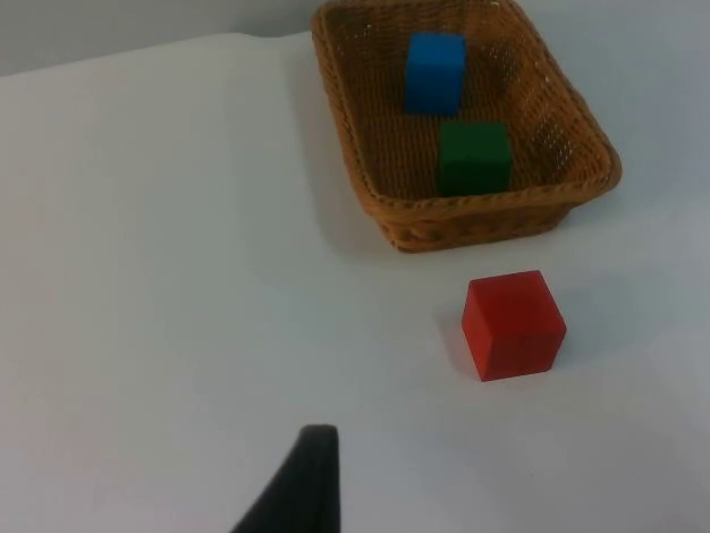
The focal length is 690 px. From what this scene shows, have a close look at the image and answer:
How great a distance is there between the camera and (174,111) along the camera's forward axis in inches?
25.53

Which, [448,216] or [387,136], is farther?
[387,136]

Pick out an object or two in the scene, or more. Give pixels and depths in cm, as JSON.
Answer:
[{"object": "blue cube", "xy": [433, 73], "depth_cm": 59.8}, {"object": "red cube", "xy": [513, 324], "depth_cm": 43.1}, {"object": "green cube", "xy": [475, 158], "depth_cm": 51.2}, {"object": "wicker basket", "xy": [382, 212], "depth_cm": 47.5}]

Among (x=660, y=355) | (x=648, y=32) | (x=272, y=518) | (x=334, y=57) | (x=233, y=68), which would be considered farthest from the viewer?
(x=648, y=32)

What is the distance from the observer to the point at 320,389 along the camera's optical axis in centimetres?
45.3

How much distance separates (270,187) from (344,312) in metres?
0.145

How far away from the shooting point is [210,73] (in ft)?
2.267

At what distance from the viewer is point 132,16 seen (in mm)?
688

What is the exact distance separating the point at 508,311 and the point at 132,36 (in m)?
0.486

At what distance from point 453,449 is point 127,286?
260 mm

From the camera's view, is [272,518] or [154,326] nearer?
[272,518]

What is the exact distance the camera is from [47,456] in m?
0.420

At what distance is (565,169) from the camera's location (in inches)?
21.77

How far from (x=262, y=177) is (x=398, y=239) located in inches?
5.61

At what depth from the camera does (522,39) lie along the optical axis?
628 millimetres

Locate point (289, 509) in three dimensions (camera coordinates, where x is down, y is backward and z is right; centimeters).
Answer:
(2.9, -8.3, -0.8)

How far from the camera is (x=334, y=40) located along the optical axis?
64.4cm

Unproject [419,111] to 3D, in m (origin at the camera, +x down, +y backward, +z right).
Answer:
(-0.139, -0.629, 0.058)
